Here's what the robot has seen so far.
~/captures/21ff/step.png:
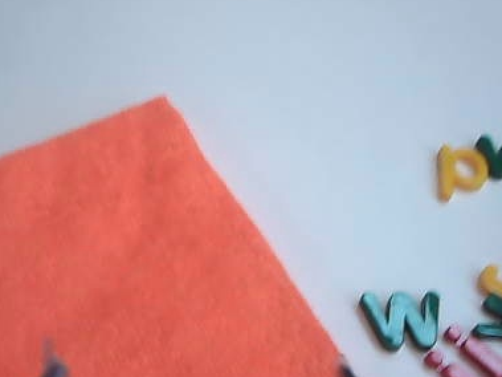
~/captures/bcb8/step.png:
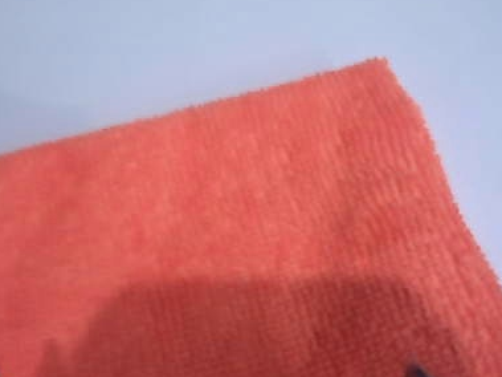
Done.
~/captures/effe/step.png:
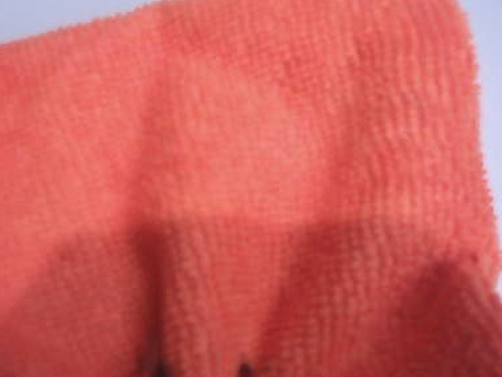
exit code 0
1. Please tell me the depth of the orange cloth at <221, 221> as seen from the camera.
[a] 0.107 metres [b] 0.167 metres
[a] 0.107 metres
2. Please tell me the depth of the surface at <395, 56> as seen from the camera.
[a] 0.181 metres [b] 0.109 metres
[b] 0.109 metres
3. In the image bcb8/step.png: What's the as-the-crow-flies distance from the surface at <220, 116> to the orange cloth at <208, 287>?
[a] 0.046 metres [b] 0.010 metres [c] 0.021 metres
[a] 0.046 metres
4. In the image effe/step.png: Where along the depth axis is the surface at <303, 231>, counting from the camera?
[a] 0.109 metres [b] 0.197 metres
[a] 0.109 metres
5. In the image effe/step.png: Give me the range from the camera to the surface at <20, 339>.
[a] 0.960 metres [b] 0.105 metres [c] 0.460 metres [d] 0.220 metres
[b] 0.105 metres
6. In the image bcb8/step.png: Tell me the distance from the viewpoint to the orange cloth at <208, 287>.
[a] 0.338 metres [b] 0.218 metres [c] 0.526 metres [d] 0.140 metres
[d] 0.140 metres
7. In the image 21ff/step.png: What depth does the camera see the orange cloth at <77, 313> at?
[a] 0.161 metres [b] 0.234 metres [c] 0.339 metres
[b] 0.234 metres
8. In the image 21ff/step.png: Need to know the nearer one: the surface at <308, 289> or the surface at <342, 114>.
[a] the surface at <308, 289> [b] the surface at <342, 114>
[a] the surface at <308, 289>
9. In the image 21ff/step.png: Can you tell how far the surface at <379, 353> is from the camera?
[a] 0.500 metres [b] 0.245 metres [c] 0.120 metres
[b] 0.245 metres
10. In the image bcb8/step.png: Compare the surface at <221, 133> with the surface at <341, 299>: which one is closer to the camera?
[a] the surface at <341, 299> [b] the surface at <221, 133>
[a] the surface at <341, 299>
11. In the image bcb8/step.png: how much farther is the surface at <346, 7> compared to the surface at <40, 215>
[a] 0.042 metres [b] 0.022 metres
[a] 0.042 metres
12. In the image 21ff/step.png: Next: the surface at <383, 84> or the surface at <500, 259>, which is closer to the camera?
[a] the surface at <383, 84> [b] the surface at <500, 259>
[b] the surface at <500, 259>
